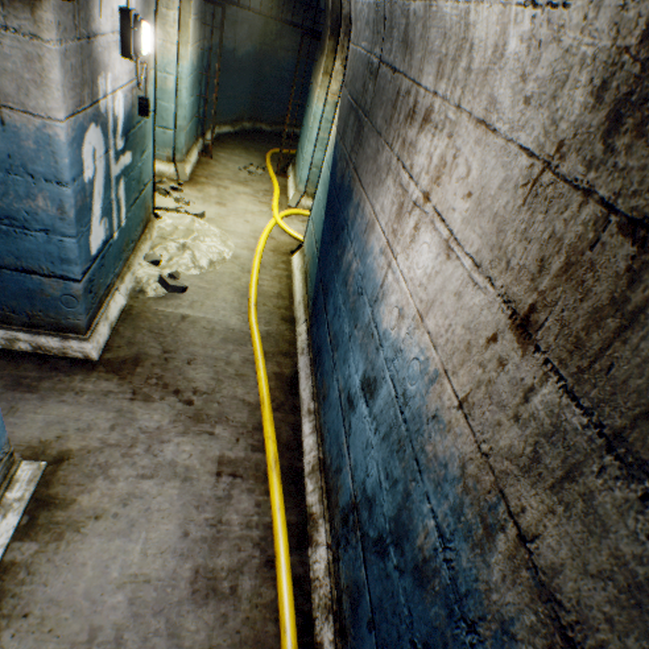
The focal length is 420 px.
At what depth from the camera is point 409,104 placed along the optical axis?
7.29ft

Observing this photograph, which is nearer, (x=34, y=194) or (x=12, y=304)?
(x=34, y=194)

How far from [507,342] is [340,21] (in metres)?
5.83

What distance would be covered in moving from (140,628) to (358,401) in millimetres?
1494

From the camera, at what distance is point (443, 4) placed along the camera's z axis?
5.81 ft

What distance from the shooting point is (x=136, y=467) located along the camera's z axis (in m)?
2.56

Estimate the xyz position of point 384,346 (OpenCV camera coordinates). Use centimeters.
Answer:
(29, 11, 201)

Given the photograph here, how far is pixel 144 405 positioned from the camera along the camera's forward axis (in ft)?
9.70

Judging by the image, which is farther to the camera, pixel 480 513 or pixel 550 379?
pixel 480 513

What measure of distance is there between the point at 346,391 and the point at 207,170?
5.73m

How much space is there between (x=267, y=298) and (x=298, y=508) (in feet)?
7.86

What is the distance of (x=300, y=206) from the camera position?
6815 millimetres

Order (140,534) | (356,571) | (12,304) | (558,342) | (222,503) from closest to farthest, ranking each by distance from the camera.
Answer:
(558,342) → (356,571) → (140,534) → (222,503) → (12,304)

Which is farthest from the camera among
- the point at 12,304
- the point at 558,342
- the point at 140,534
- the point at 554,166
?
the point at 12,304

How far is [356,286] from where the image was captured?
2.64 meters

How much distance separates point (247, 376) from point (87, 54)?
2251 millimetres

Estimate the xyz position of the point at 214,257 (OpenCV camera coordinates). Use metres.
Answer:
(-1.21, -0.71, 4.77)

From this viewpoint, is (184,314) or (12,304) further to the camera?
(184,314)

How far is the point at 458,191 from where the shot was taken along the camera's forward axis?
5.10ft

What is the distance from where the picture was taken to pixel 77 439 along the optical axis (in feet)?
8.58

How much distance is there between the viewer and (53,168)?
2468mm

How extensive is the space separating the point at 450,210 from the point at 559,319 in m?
0.76

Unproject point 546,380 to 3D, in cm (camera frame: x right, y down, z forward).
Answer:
(52, 13, 96)
